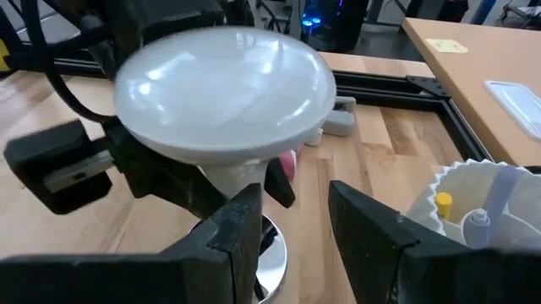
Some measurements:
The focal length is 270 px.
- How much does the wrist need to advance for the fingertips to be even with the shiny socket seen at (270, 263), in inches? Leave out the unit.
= 4
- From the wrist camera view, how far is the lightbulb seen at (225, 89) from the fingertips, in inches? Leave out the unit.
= 2
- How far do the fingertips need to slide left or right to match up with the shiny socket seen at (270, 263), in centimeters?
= left 1
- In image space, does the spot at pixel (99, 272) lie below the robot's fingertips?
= yes
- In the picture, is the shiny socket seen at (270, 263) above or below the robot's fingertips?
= below
